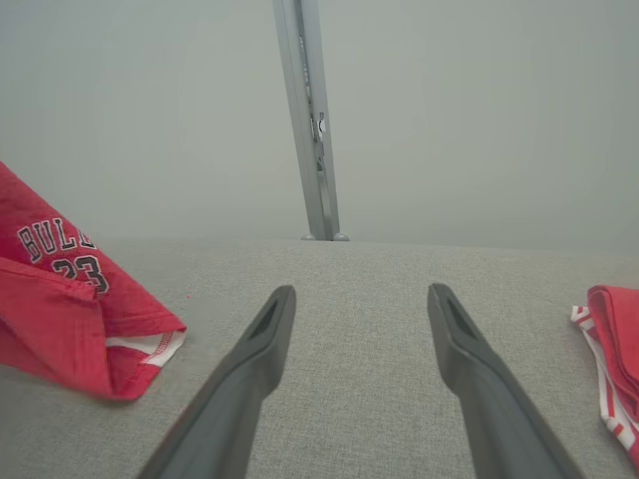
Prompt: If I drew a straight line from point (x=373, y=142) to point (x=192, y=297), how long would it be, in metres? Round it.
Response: Looks like 0.45 m.

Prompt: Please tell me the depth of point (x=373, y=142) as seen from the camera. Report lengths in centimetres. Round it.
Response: Its depth is about 64 cm.

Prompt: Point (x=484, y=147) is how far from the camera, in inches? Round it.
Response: I'd say 23 in.

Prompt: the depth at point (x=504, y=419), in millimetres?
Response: Maybe 55 mm.

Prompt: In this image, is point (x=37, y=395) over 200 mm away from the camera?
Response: Yes

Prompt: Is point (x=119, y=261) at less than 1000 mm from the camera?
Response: Yes

